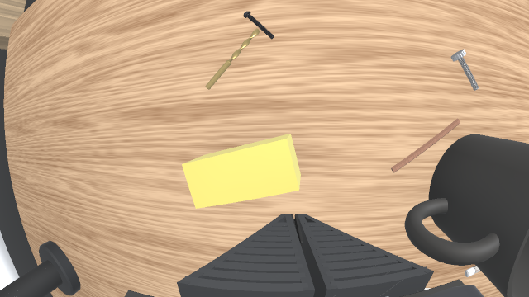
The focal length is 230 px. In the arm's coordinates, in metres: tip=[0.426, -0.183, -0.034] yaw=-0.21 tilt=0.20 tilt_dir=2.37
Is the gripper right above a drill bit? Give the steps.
Drill bit: at (229, 61)
Going straight down, the gripper lands at: (296, 194)
Gap right in the image ≈ -0.046 m
Gap up in the image ≈ 0.084 m
Image right, in the arm's axes = (cos(yaw), sin(yaw)) = (cos(-0.21), sin(-0.21)) = (0.978, -0.208)
Image up, in the arm's axes = (-sin(yaw), cos(yaw)) = (0.208, 0.978)
Move = gap right * image right + gap up * image up = -0.046 * (0.978, -0.208) + 0.084 * (0.208, 0.978) = (-0.028, 0.092) m
Target = tip + move = (0.426, -0.183) + (-0.028, 0.092) = (0.398, -0.091) m
Length of the move = sqrt((-0.028)^2 + 0.092^2) = 0.096 m
Lined up (within 0.02 m)? 0.096 >= 0.02, so no
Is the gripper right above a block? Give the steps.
Block: at (244, 172)
Going straight down, the gripper lands at: (296, 194)
Gap right in the image ≈ -0.027 m
Gap up in the image ≈ 0.020 m
Image right, in the arm's axes = (cos(yaw), sin(yaw)) = (cos(-0.21), sin(-0.21)) = (0.978, -0.208)
Image up, in the arm's axes = (-sin(yaw), cos(yaw)) = (0.208, 0.978)
Move = gap right * image right + gap up * image up = -0.027 * (0.978, -0.208) + 0.020 * (0.208, 0.978) = (-0.022, 0.025) m
Target = tip + move = (0.426, -0.183) + (-0.022, 0.025) = (0.404, -0.158) m
Length of the move = sqrt((-0.022)^2 + 0.025^2) = 0.033 m
Lined up (within 0.02 m)? 0.033 >= 0.02, so no
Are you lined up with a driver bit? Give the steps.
Driver bit: at (426, 146)
Going straight down, the gripper lands at: (296, 194)
Gap right in the image ≈ 0.084 m
Gap up in the image ≈ 0.036 m
Image right, in the arm's axes = (cos(yaw), sin(yaw)) = (cos(-0.21), sin(-0.21)) = (0.978, -0.208)
Image up, in the arm's axes = (-sin(yaw), cos(yaw)) = (0.208, 0.978)
Move = gap right * image right + gap up * image up = 0.084 * (0.978, -0.208) + 0.036 * (0.208, 0.978) = (0.090, 0.018) m
Target = tip + move = (0.426, -0.183) + (0.090, 0.018) = (0.516, -0.165) m
Length of the move = sqrt(0.090^2 + 0.018^2) = 0.092 m
Lined up (within 0.02 m)? 0.092 >= 0.02, so no
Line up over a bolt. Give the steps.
Bolt: at (258, 24)
Going straight down, the gripper lands at: (296, 194)
Gap right in the image ≈ -0.028 m
Gap up in the image ≈ 0.108 m
Image right, in the arm's axes = (cos(yaw), sin(yaw)) = (cos(-0.21), sin(-0.21)) = (0.978, -0.208)
Image up, in the arm's axes = (-sin(yaw), cos(yaw)) = (0.208, 0.978)
Move = gap right * image right + gap up * image up = -0.028 * (0.978, -0.208) + 0.108 * (0.208, 0.978) = (-0.005, 0.111) m
Target = tip + move = (0.426, -0.183) + (-0.005, 0.111) = (0.421, -0.072) m
Length of the move = sqrt((-0.005)^2 + 0.111^2) = 0.111 m
Already lined up (within 0.02 m)? 0.111 >= 0.02, so no
